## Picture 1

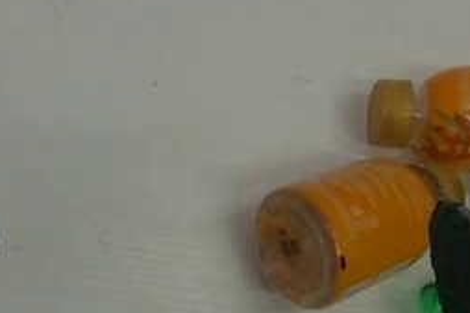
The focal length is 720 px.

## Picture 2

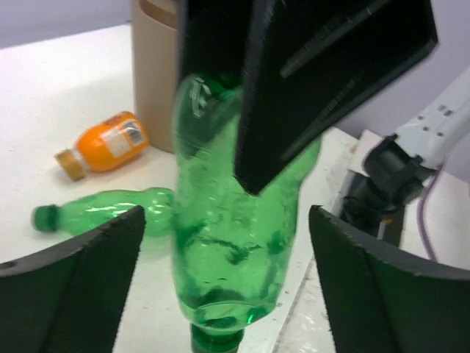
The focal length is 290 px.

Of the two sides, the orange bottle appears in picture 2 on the left.
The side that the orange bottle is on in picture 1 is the right.
